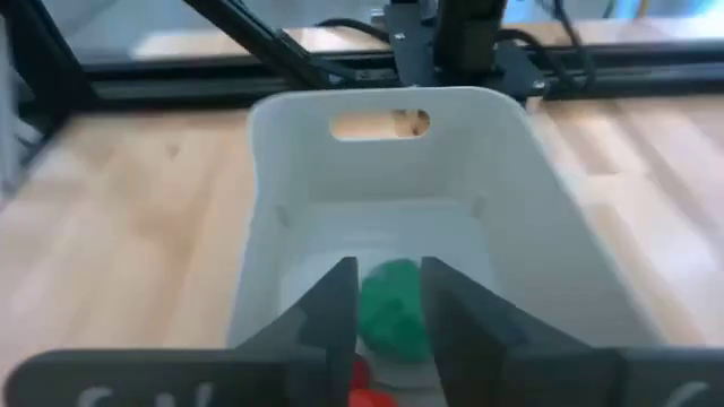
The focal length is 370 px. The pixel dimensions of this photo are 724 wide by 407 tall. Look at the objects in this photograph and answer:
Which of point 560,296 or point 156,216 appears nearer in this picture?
point 560,296

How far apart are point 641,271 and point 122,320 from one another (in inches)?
11.63

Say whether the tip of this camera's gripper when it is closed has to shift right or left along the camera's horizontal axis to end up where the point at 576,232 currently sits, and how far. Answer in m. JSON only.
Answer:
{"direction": "right", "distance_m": 0.072}

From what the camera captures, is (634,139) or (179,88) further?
(179,88)

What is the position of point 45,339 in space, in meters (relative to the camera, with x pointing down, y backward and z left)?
(0.071, -0.192, 0.166)

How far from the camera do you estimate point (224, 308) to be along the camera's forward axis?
0.202 metres

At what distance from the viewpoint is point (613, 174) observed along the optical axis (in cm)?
26.9

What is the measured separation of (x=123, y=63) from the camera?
1.184 ft

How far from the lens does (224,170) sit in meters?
0.283

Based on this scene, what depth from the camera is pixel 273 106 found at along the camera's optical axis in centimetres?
19.7

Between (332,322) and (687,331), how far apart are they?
8.45 inches

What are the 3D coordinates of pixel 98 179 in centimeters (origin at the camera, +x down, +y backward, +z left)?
(-2.0, -28.1, 20.2)

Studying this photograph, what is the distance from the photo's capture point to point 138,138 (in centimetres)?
31.6

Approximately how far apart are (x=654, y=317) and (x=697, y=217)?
0.313ft

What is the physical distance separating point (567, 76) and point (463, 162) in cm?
19.0

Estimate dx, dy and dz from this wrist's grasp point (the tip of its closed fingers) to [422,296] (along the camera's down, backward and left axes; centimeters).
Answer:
(0.6, 0.9, -0.7)

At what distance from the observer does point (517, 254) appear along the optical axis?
0.187 metres

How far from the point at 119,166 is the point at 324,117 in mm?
191

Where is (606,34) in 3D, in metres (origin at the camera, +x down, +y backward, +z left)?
(-0.206, -0.437, -0.298)

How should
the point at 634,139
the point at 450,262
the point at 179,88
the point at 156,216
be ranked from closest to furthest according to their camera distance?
the point at 450,262 → the point at 156,216 → the point at 634,139 → the point at 179,88

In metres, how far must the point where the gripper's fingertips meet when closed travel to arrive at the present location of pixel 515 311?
0.043

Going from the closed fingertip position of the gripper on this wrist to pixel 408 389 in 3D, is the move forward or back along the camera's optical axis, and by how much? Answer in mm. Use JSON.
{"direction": "forward", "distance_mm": 60}

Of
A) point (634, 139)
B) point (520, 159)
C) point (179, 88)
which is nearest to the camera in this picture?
point (520, 159)

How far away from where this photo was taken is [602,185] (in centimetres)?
26.1

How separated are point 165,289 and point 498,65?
32.2cm

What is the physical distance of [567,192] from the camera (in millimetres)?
145

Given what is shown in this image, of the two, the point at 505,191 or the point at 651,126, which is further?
the point at 651,126
